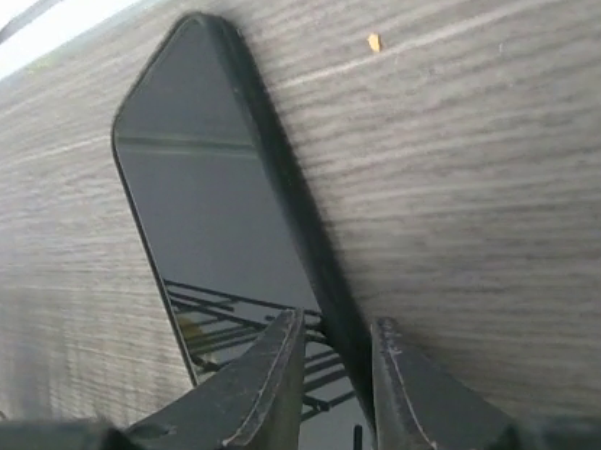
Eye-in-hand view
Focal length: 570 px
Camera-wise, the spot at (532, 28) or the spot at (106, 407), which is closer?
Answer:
spot at (532, 28)
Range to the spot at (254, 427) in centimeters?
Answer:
7.3
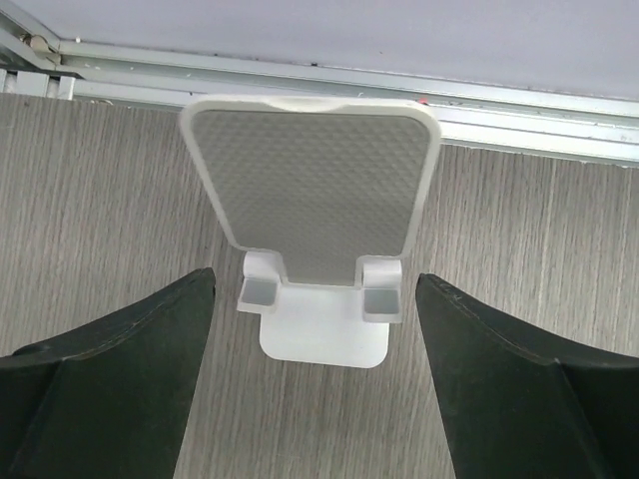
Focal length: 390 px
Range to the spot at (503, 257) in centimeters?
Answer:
20.3
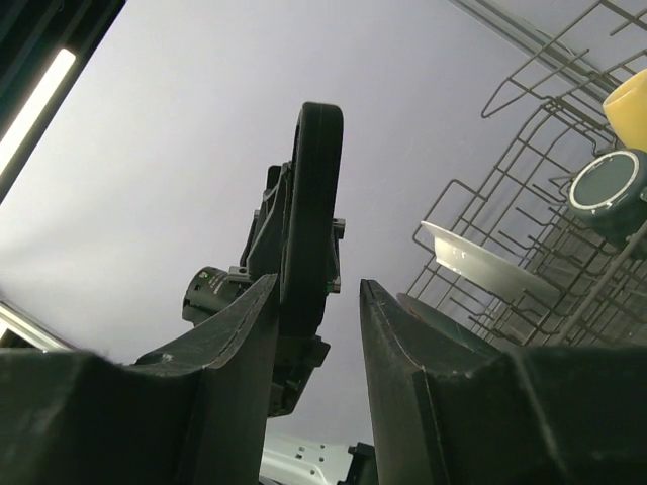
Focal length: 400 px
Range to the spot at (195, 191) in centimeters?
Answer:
77.7
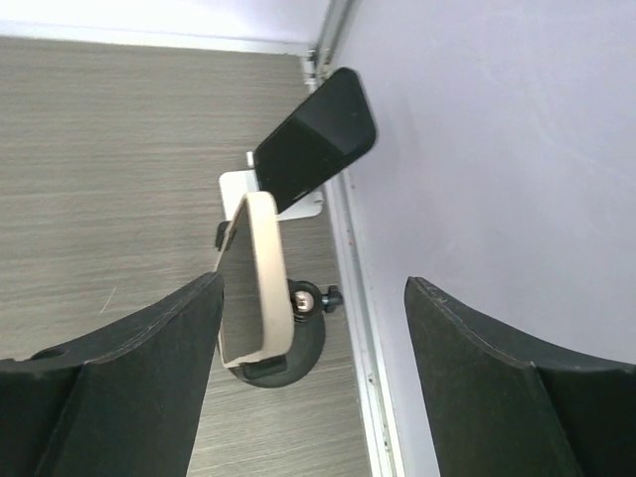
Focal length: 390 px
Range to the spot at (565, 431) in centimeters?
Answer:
5.7
